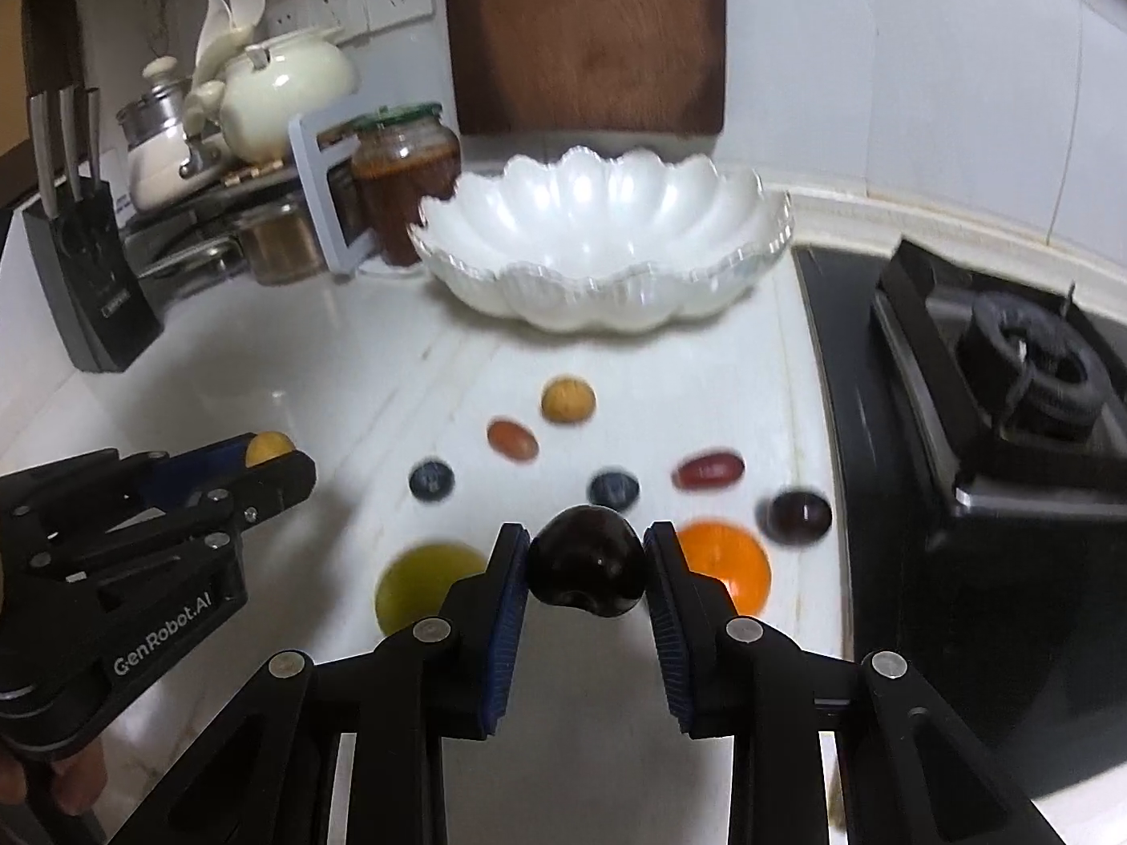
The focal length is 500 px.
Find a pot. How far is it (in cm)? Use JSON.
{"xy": [291, 74], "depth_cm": 33.3}
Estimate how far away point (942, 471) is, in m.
0.200
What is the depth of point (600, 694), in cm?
15.8
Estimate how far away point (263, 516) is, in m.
0.130
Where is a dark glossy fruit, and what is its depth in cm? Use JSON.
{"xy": [585, 562], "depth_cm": 10.6}
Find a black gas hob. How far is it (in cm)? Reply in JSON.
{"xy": [990, 541], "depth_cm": 17.4}
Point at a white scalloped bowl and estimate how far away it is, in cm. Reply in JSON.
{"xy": [629, 244], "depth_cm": 41.9}
